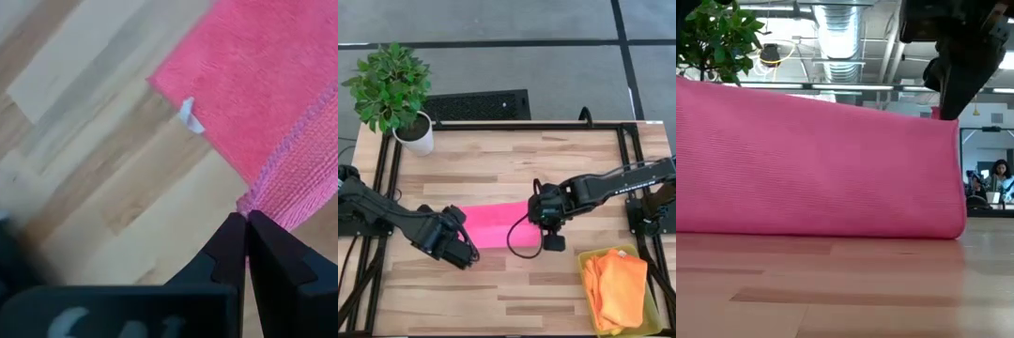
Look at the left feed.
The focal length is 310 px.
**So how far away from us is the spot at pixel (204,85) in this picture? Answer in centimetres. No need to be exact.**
about 25 cm

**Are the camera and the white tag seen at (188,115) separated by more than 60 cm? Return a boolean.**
false

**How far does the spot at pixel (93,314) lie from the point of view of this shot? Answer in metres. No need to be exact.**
about 0.04 m

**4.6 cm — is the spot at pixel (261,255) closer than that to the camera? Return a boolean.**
false

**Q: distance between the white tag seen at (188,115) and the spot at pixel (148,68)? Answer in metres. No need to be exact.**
about 0.05 m

